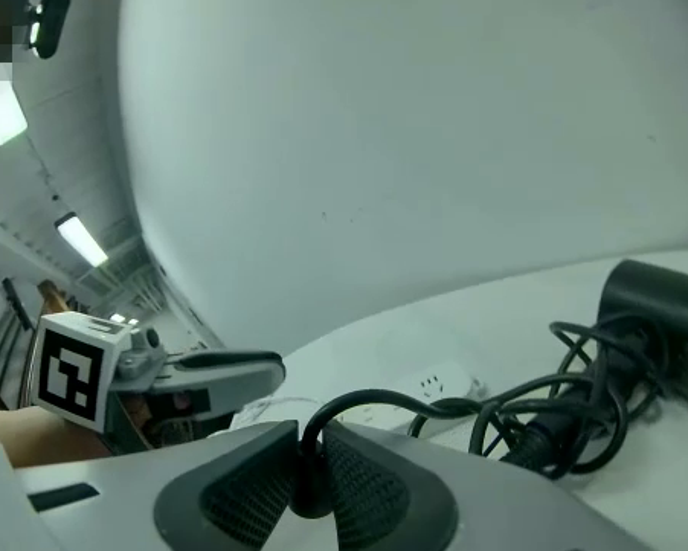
Comparing how far pixel (234, 139) and pixel (376, 359) are from the camera, the nearer is pixel (376, 359).
Pixel (475, 138) has a depth from the camera of 26.0 cm.
Ranking pixel (369, 127) and pixel (369, 298) by depth, the farther comes out as pixel (369, 298).
Comparing pixel (266, 365) with pixel (133, 199), the object at greater depth is pixel (133, 199).
